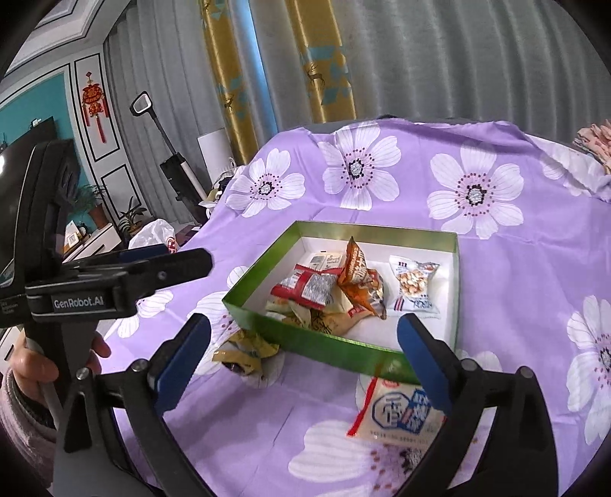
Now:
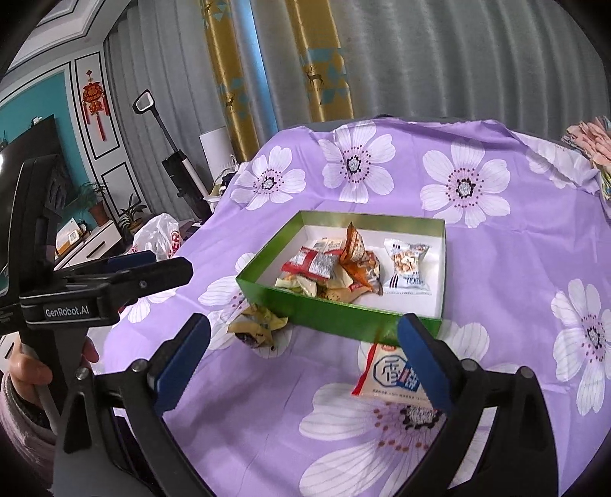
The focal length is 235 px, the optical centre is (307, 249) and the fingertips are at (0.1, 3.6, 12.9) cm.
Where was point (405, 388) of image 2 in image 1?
[406, 430]
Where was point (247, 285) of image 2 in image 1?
[234, 308]
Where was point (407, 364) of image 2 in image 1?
[411, 402]
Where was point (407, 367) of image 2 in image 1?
[410, 406]
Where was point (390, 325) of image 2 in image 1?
[394, 360]
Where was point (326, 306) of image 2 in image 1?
[322, 336]
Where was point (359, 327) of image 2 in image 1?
[359, 358]
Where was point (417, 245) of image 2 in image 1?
[426, 263]
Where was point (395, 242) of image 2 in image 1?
[402, 260]
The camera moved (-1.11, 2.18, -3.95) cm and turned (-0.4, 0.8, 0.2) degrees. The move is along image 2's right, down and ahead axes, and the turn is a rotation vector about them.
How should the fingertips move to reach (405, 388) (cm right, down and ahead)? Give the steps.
Match in image 1: (406, 430)
Lens distortion: too large to triangulate
Depth by eye ~ 19.5 cm
Right of the camera ~ 10.1 cm
Down from the camera ~ 14.3 cm
From the fingertips = (right, down, depth) - fingertips = (10.1, 14.3, 19.5) - (0.1, 3.6, 12.9) = (10.0, 10.7, 6.6) cm
Between the fingers? no
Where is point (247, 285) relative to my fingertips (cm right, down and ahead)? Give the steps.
Match in image 1: (234, 308)
Lens distortion: too large to triangulate
Depth by eye ~ 31.3 cm
Right of the camera ~ -8.2 cm
Down from the camera ~ 4.8 cm
From the fingertips = (right, down, depth) - fingertips = (-8.2, 4.8, 31.3) - (0.1, 3.6, 12.9) = (-8.3, 1.2, 18.4) cm
Between the fingers? no
